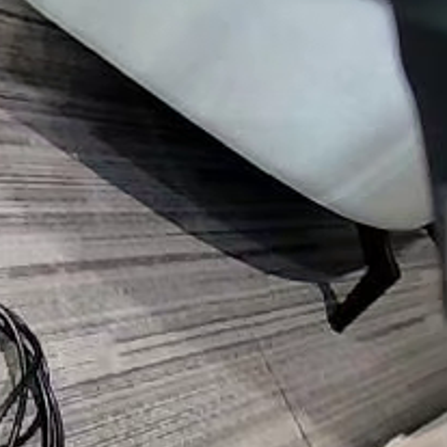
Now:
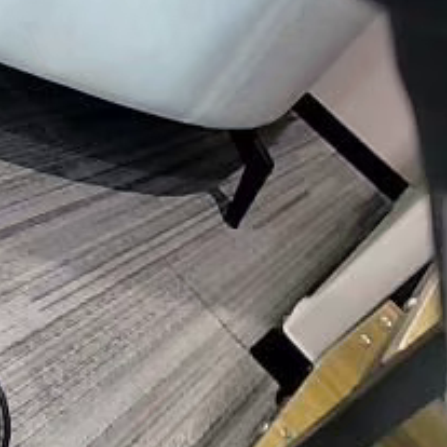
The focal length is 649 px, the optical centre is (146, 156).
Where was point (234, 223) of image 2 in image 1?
[338, 326]
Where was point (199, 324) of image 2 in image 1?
[278, 426]
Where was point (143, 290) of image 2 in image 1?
[228, 368]
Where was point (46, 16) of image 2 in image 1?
[213, 59]
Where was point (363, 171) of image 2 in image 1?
out of view
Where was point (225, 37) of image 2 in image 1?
[394, 128]
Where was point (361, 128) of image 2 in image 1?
out of view
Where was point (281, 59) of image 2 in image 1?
hidden
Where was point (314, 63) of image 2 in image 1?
out of view
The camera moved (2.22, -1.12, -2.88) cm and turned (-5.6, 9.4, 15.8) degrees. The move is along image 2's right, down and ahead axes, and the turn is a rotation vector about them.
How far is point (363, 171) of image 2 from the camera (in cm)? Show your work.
Same point in image 1: out of view, so can't triangulate
Estimated depth ~ 107.6 cm
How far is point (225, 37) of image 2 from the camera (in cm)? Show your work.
Same point in image 1: (394, 128)
Lens distortion: small
With the camera's turn undone = (394, 128) rotated by (5.6, -9.4, -15.8) degrees = (257, 17)
Disparity in x = 257 - 225 = 32 px
Pixels from centre = 257 - 146 = 111 px
Depth = (focal length * move right - pixels from centre * move ahead) / disparity = (649 * 2.22 - 111 * (-2.88)) / 32 = (1440.78 - (-319.68)) / 32 = 1760.46 / 32 = 55.0 cm
